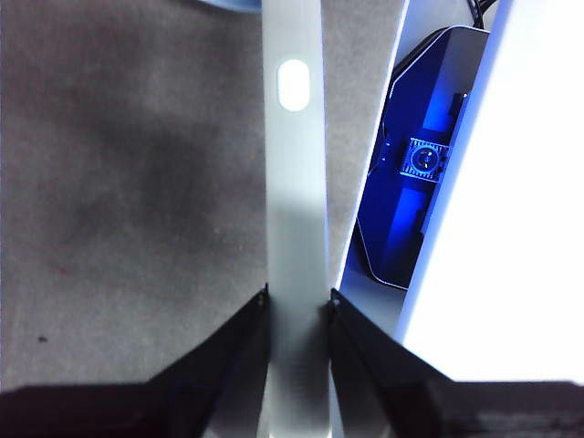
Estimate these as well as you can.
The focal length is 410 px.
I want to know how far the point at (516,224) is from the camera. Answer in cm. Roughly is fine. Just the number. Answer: 22
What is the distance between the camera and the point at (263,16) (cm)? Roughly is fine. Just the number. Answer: 12
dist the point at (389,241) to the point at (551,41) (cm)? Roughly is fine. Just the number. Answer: 72
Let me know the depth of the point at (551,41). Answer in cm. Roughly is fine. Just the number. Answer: 20
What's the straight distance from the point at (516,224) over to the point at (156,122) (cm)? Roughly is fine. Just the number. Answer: 20
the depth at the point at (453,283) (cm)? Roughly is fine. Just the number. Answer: 22
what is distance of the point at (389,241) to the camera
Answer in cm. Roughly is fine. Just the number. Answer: 91
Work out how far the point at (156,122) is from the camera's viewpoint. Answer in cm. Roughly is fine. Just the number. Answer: 22
